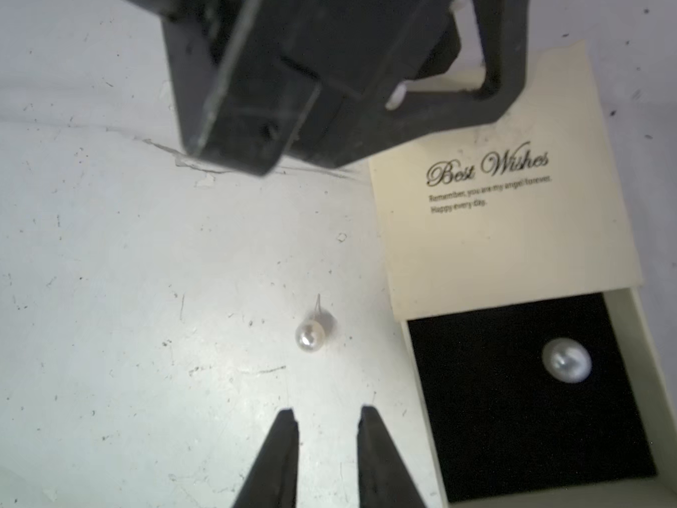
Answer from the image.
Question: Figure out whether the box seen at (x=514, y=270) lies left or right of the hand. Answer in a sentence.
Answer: Measured against the claw, the box seen at (x=514, y=270) lies right.

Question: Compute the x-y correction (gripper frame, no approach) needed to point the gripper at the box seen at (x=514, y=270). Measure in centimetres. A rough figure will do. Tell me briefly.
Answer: Go 6 centimetres to the right and 3 centimetres up.

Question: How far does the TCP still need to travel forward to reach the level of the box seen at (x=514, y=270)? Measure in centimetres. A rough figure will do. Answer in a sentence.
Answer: The fingertips would draw level with the box seen at (x=514, y=270) after a forward move of 3 centimetres.

